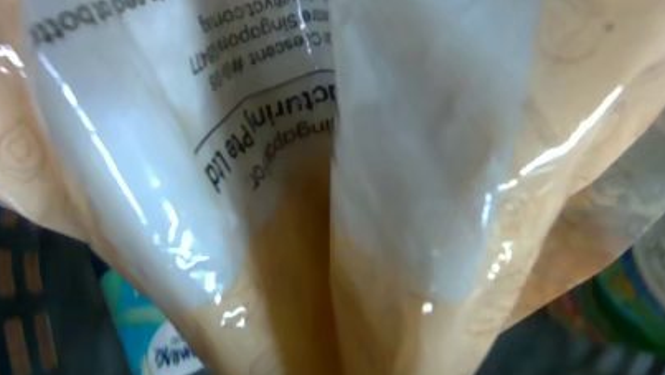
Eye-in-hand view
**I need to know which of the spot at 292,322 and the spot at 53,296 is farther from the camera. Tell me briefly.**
The spot at 53,296 is more distant.

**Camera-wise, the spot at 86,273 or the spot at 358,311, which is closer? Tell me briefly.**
Pretty sure it's the spot at 358,311.

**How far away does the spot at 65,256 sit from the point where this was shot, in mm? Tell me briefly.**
Roughly 269 mm.

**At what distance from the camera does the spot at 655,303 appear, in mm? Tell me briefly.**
Approximately 223 mm.

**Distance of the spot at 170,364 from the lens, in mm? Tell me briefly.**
Maybe 234 mm.

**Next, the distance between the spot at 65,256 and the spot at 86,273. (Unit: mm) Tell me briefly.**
Roughly 13 mm in a straight line.

